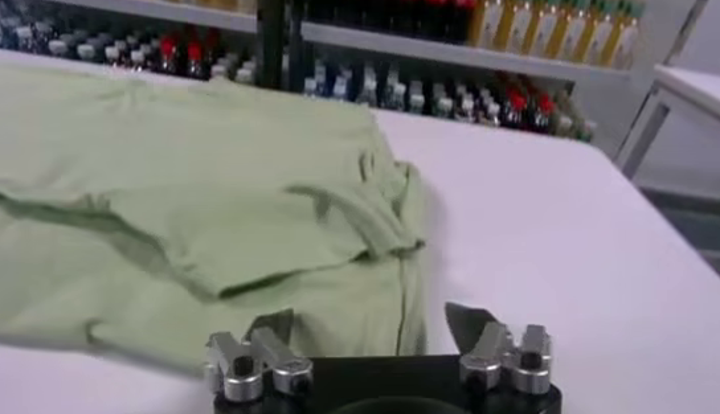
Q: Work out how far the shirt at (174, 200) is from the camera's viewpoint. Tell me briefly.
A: Around 0.293 m.
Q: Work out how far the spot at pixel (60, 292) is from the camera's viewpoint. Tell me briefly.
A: Around 0.231 m.
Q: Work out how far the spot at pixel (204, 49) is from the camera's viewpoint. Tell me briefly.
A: Around 1.229 m.
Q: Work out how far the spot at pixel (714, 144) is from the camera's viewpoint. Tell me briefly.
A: Around 1.907 m.
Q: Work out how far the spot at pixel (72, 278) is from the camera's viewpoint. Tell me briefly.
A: Around 0.241 m.
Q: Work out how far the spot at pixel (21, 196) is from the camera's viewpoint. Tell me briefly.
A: Around 0.283 m.
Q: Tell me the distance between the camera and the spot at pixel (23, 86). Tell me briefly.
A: 0.426 m.
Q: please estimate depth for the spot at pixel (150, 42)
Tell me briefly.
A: 1.303 m or so.
